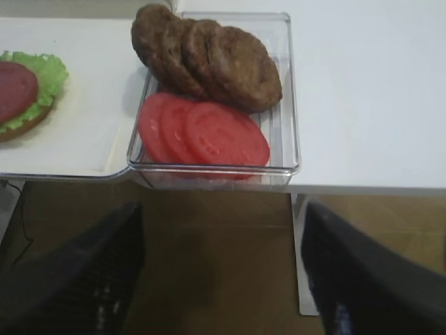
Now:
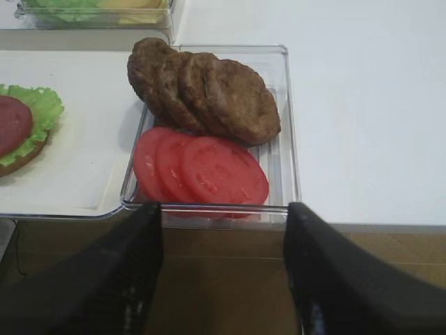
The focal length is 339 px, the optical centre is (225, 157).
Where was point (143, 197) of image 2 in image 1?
[149, 159]
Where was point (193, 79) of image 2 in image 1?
[196, 46]
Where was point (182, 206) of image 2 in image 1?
[186, 167]
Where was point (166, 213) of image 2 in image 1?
[170, 174]
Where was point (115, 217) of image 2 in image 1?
[121, 177]
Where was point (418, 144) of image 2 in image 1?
[416, 112]
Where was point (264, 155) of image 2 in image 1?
[265, 121]
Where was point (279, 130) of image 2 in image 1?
[281, 97]
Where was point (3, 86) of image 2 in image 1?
[7, 52]
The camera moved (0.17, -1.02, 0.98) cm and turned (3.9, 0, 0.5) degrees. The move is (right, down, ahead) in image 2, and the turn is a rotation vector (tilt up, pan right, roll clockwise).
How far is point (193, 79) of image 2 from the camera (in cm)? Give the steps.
Same point in image 1: (196, 46)
Lens distortion: small
With the camera's turn undone = (196, 46) rotated by (-3.9, 0, -0.5) degrees = (196, 71)
Disparity in y = 71 - 79 = -8 px, too small to triangulate
Estimated depth: about 30.1 cm
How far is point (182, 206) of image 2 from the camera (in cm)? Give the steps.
Same point in image 1: (186, 167)
Lens distortion: small
With the camera's turn undone = (186, 167) rotated by (-3.9, 0, -0.5) degrees = (186, 191)
Disparity in y = 191 - 206 = -15 px
Pixels from centre = 191 - 157 = 34 px
Depth = (focal length * move down - pixels from centre * move ahead) / disparity = (339 * (-1.02) - 34 * 0.98) / (-15) = (-345.78 - 33.32) / (-15) = -379.1 / (-15) = 25.3 cm
